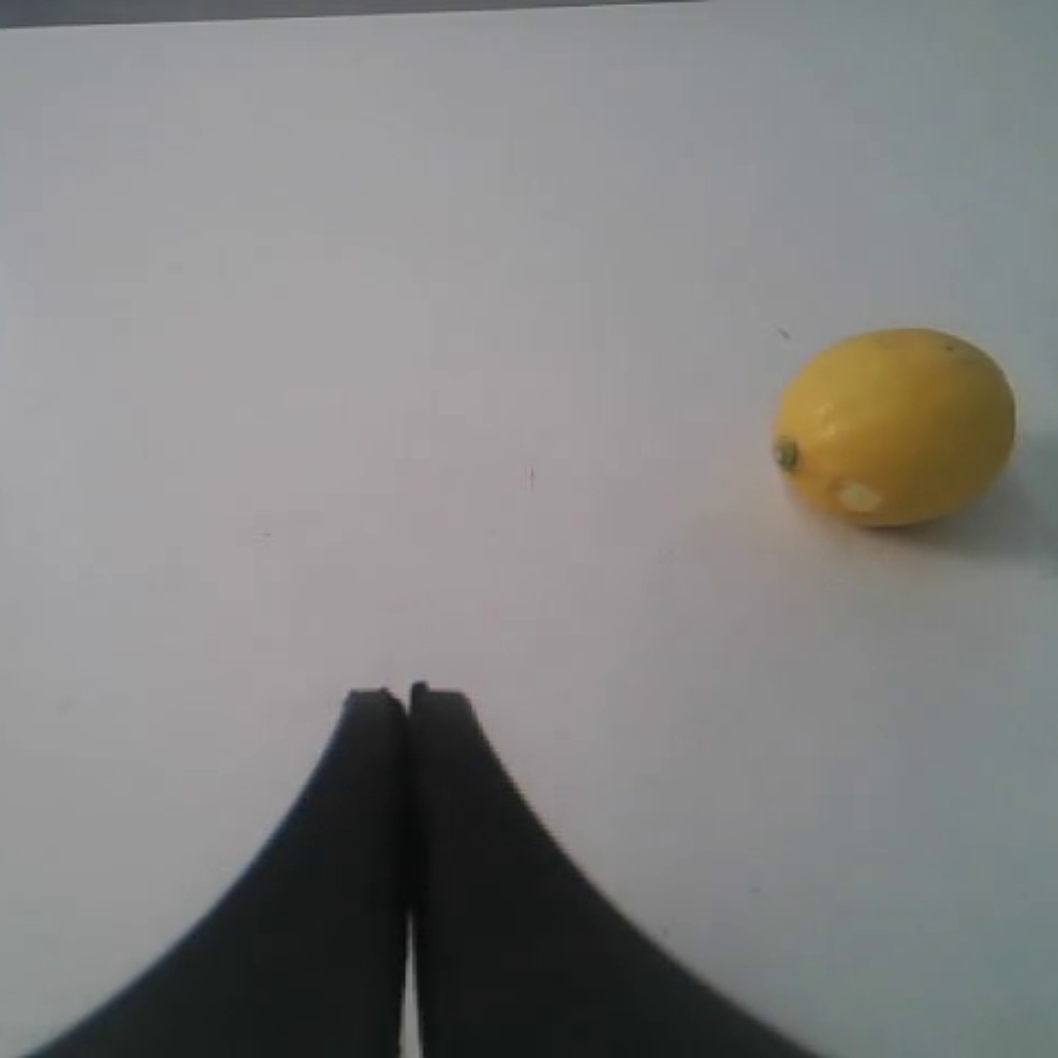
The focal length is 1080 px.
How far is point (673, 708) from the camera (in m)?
0.276
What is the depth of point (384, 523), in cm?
32.9
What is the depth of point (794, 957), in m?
0.229
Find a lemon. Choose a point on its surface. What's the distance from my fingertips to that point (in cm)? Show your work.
Where the fingertips would meet: at (406, 769), depth ≈ 12.0 cm
Lemon: at (895, 426), depth ≈ 28.7 cm
Forward = object depth - fingertip depth = 28.7 - 12.0 = 16.7 cm
Right of the fingertips ≈ 13.1 cm
Down from the fingertips ≈ -4.6 cm
Straight-line distance = √(forward² + right² + down²) = √(16.7² + 13.1² + (-4.6)²) = 21.7 cm
